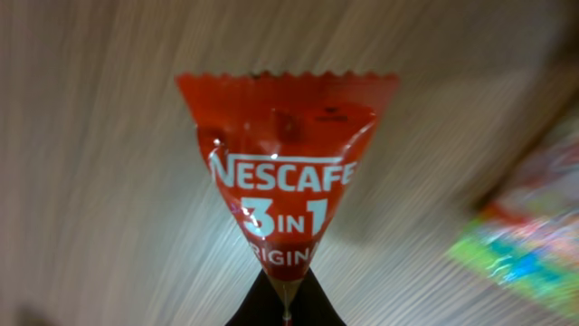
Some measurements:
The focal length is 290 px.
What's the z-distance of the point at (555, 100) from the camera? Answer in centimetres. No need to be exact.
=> 12cm
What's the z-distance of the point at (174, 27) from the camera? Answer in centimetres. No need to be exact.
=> 16cm
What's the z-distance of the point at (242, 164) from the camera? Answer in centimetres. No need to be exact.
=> 7cm
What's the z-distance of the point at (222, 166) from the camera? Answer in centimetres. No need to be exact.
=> 7cm
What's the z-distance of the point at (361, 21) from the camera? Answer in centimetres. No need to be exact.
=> 13cm
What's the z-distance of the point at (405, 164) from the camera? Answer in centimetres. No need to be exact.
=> 15cm
